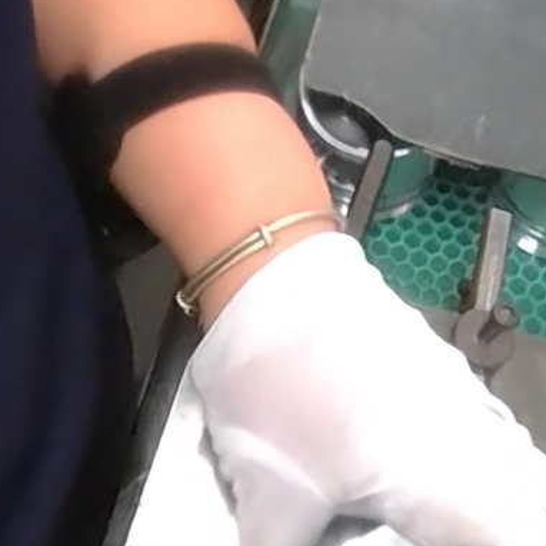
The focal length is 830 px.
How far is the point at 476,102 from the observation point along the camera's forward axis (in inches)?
17.54

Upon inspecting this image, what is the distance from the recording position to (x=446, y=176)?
21.10 inches

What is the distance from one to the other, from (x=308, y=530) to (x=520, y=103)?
0.281m

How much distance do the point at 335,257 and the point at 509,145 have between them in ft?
0.630

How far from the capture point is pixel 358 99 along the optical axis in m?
0.449

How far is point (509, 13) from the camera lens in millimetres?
472

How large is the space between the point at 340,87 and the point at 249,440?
0.251 m

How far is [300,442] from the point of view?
0.825ft

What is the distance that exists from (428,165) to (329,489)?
1.022 ft

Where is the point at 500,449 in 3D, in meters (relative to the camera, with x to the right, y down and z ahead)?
(0.066, 0.050, 0.252)

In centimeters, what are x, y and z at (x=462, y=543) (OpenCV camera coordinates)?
(4.9, 6.9, 22.8)

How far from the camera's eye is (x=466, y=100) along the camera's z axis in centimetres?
44.7

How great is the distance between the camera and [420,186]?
1.740 ft

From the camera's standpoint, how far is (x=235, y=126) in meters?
0.289

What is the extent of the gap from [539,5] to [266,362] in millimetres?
326

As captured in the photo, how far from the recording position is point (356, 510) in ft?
0.815

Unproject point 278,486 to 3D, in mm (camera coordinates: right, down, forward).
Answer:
(1, 62, 257)
